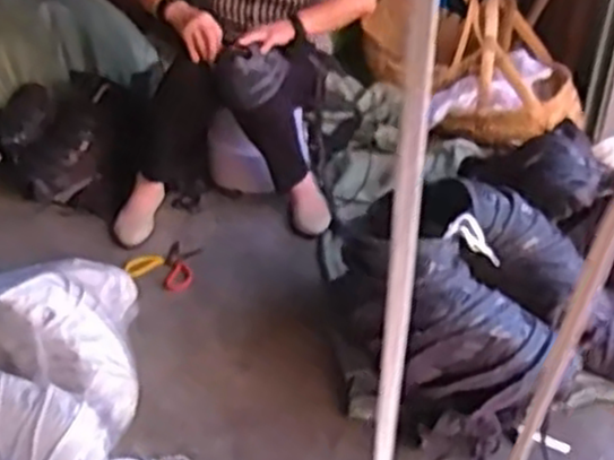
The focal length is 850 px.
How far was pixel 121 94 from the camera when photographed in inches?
83.32

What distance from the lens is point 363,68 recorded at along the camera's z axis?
2.53 metres

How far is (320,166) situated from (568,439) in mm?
930

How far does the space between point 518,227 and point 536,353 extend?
0.23 m

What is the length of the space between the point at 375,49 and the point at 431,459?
4.845 feet

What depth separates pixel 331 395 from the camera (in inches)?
60.30

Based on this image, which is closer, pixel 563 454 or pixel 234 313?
pixel 563 454

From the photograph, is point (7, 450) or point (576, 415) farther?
point (576, 415)

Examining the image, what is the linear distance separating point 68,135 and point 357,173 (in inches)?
28.12

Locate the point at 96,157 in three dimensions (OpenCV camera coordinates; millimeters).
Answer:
(-498, -171, 1994)

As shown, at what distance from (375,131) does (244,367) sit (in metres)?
0.95

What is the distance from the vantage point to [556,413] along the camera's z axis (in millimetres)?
1472

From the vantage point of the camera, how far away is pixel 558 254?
4.624ft

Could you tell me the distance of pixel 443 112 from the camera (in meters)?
2.23

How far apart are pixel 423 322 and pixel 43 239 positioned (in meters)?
1.02

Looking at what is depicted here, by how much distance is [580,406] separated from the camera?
4.959 feet

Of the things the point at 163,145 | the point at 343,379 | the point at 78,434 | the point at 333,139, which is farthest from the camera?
the point at 333,139

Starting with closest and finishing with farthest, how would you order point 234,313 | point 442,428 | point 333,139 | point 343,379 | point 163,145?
point 442,428
point 343,379
point 234,313
point 163,145
point 333,139

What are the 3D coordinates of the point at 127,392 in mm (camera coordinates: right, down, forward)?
(-297, 268, 1380)

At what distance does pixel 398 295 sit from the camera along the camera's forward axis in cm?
30.9

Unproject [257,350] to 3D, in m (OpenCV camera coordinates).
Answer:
(-0.096, 0.234, 1.627)

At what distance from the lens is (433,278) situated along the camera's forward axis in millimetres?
1338

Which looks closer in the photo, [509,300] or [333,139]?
[509,300]
